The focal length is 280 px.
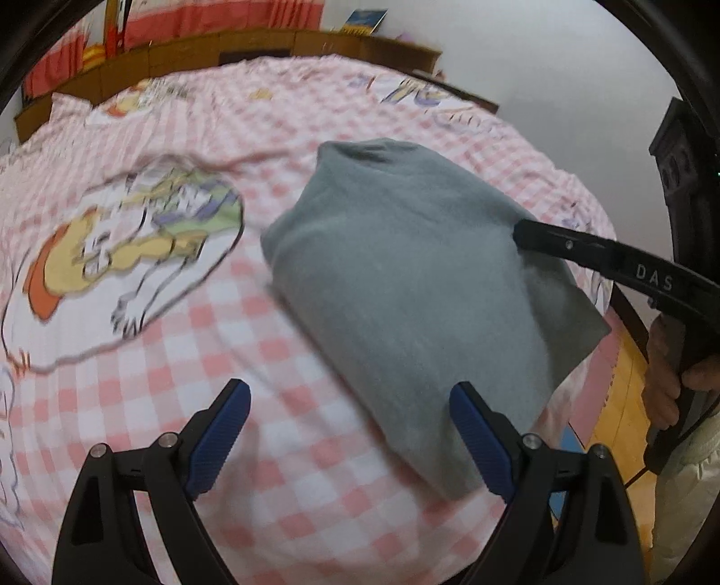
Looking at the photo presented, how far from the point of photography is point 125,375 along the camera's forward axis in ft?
0.40

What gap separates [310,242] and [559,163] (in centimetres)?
179.3

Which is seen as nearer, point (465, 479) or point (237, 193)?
point (465, 479)

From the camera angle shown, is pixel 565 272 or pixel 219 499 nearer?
pixel 219 499

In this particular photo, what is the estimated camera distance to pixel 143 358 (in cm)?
13.1

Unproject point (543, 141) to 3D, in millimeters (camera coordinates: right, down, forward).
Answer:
(1178, -1003, 1123)

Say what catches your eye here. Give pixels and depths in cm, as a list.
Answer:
- pink checked bed sheet (149, 374): 12.7 cm

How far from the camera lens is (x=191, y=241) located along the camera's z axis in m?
0.19

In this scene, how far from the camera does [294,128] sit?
1.073ft

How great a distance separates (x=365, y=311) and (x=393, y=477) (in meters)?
0.10

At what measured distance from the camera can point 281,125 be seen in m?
0.33

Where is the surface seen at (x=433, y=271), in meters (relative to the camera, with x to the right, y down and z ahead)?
(0.045, -0.019, 0.141)

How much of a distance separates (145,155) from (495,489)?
1.438 feet

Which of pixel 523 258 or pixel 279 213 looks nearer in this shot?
pixel 523 258

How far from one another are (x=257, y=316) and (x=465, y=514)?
0.19 metres

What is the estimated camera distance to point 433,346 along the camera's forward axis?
0.13m

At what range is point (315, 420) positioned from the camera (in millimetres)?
139

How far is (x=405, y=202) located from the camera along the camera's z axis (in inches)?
6.13
